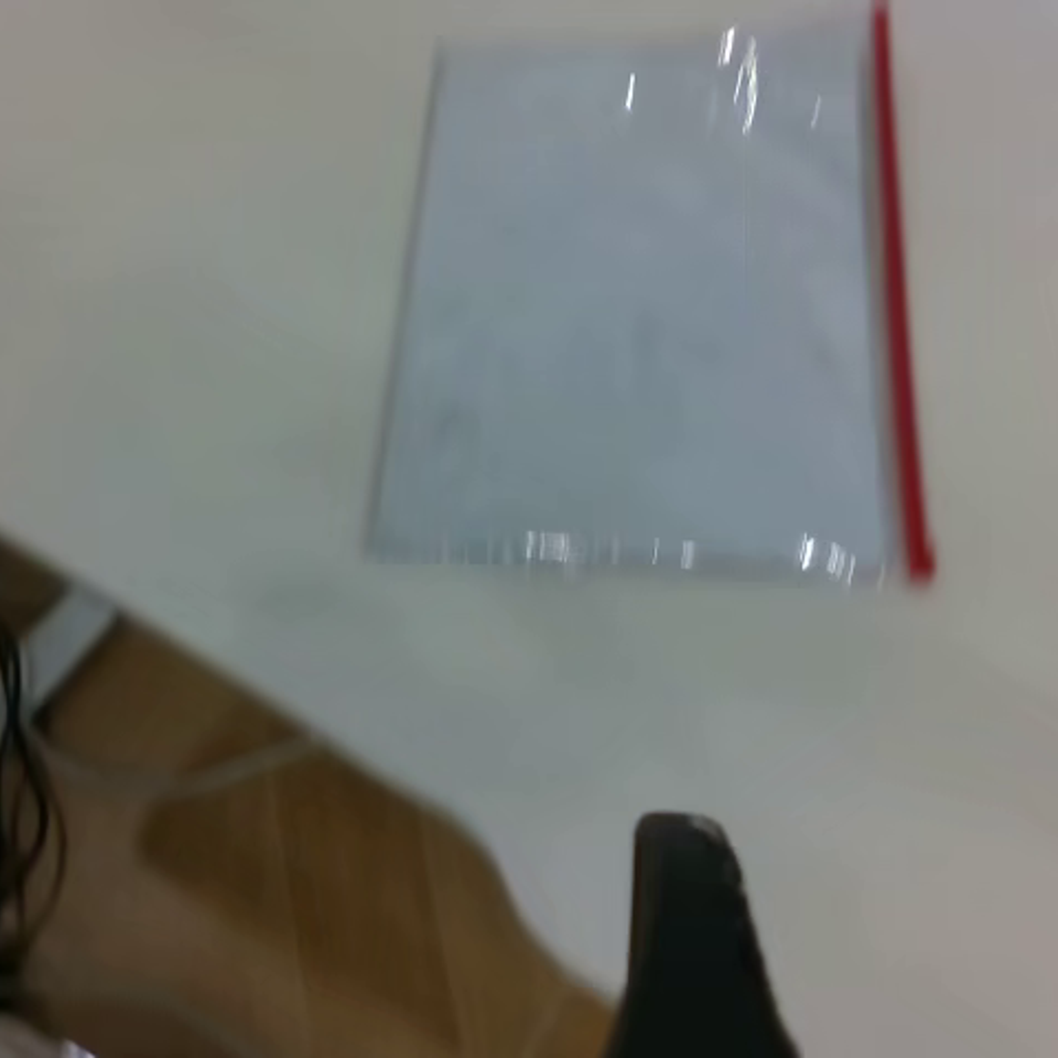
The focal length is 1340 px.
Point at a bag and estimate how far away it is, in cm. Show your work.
Position in the image: (640, 309)
Opposite edges: (396, 332), (901, 290)
Size in the image = √((901 - 396)² + (332 - 290)²) = 507 px
True size ≈ 22.9 cm
Depth = focal length · true size / size in the image = 1340 · 22.9 / 507 = 60.5 cm
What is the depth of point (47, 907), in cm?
136.2
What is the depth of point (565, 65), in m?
0.69
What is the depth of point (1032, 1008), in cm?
46.3
